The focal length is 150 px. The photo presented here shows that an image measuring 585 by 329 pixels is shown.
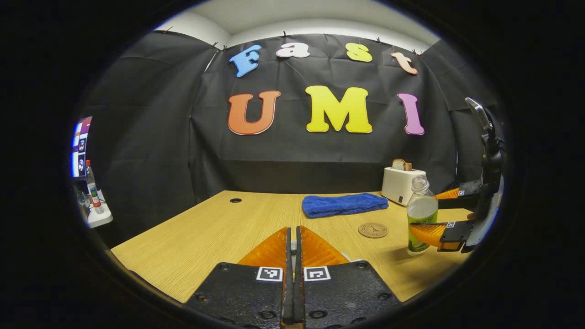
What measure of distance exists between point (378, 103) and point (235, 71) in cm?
91.2

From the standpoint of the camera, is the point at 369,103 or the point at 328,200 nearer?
the point at 328,200

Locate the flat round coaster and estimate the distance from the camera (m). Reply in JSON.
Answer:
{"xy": [372, 230], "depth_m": 0.326}

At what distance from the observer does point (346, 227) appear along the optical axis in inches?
14.49

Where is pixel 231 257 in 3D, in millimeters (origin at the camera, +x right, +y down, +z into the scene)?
(-124, 207, 229)

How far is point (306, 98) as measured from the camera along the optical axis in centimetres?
67.7

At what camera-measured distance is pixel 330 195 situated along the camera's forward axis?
67.6 cm

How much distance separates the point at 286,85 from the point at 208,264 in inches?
35.35

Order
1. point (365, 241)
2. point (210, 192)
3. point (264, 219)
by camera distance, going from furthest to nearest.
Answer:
point (210, 192), point (264, 219), point (365, 241)

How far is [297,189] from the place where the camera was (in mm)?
716

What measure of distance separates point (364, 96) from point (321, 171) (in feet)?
1.736

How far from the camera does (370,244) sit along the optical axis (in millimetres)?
264

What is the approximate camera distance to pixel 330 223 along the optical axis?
401 mm

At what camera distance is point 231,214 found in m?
0.449

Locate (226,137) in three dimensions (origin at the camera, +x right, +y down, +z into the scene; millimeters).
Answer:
(-357, -191, 725)

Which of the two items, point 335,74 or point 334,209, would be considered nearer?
point 334,209

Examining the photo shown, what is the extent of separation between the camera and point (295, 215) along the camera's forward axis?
1.530 feet

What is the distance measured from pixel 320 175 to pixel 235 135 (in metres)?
0.500
